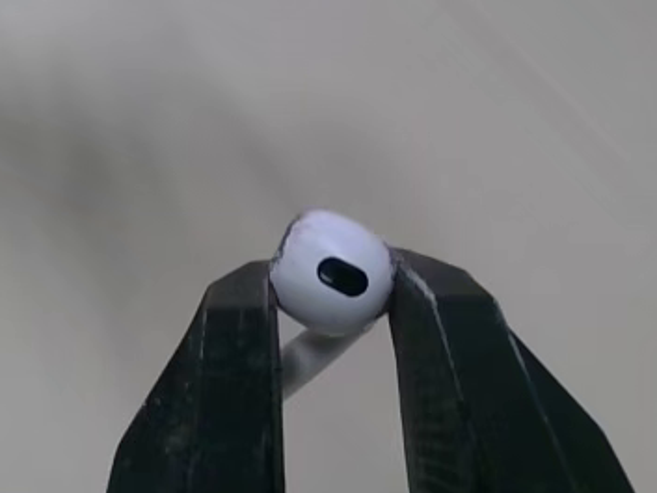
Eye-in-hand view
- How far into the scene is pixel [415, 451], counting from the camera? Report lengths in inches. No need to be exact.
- 3 inches
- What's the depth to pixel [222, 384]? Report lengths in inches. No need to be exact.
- 3 inches
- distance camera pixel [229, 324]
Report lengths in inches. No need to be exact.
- 3 inches
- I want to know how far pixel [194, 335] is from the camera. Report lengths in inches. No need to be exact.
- 3 inches
